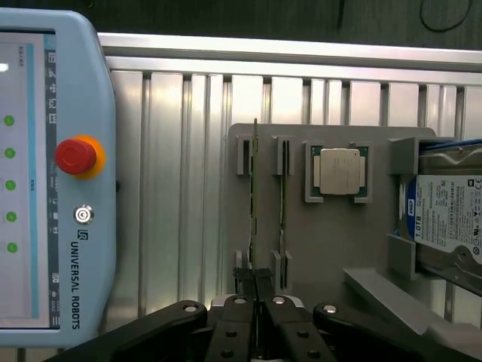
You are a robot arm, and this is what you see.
Prompt: Sliding the camera sideways to centre the square silver processor, which way should it move, right or left?
Response: right

Prompt: Loading items starting from the right side of the image, is the square silver processor loaded after or before the hard drive?
Response: after

Prompt: Suppose someone pokes the hard drive so it slides left in the picture; does it go toward the centre or away from the centre of the frame?
Response: toward the centre

